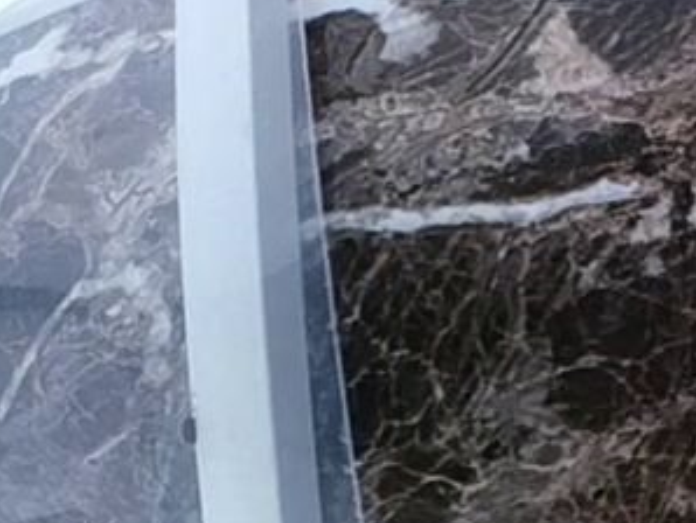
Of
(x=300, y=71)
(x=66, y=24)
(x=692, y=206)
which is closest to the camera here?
(x=692, y=206)

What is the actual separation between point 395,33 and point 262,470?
7.8 cm

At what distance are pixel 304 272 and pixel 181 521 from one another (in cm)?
5.5

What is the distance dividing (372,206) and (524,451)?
0.048m

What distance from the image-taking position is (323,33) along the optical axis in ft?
0.472

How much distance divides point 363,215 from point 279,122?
0.073 feet

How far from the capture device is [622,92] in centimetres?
12.2

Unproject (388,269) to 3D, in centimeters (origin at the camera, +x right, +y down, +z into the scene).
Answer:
(0.7, 0.1, 13.5)

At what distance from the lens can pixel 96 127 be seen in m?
0.164

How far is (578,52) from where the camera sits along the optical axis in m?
0.125

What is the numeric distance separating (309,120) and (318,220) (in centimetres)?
1.9

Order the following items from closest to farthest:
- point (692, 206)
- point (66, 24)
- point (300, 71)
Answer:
point (692, 206) < point (300, 71) < point (66, 24)

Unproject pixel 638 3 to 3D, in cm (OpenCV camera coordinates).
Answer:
(4.7, -4.4, 12.2)

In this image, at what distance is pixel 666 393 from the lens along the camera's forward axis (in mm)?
115

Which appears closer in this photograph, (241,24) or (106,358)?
(241,24)

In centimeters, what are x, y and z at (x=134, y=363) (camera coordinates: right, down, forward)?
(-4.3, 2.0, 15.5)

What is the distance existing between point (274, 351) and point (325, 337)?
0.043 ft

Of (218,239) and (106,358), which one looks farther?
(106,358)

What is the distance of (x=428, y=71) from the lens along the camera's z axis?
13.5 centimetres

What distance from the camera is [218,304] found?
0.131 metres

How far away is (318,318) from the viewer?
0.140 metres

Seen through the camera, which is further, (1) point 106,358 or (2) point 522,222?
(1) point 106,358

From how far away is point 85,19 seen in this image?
169mm
